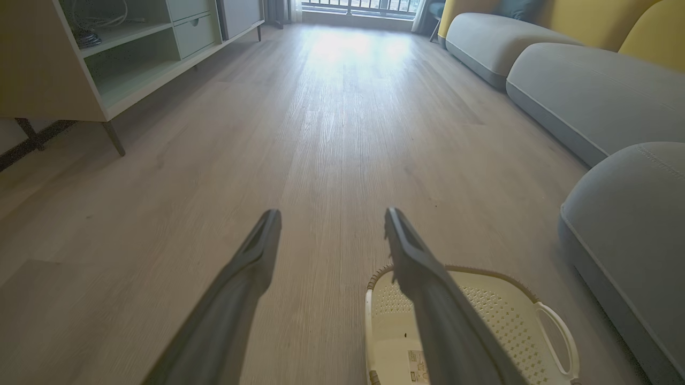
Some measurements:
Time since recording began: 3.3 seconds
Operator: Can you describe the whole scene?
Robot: The photo shows a room with a wood-look floor leading to a bright window or glass door with a railing outside. A low cabinet on legs stands on the left and a grey and yellow sofa is on the right. In the foreground are two gripper fingers and a cream-coloured basket with holes in it.
Operator: Now find how far the basket near x=497, y=315 is from pixel x=341, y=180. Answer in a sentence.
Robot: Going straight from pixel x=341, y=180 to the basket near x=497, y=315 covers 57.0 cm.
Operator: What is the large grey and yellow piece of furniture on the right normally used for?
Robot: It is a sofa, normally used for sitting or lounging on.
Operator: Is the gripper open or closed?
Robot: The gripper is open, with a clear gap between its two fingers.
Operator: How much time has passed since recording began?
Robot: 3.3 seconds have passed since recording began.
Operator: Give the depth of the basket near x=497, y=315 relative to the camera. Answer in a sentence.
Robot: The distance between the lens and the basket near x=497, y=315 is 48.7 cm.
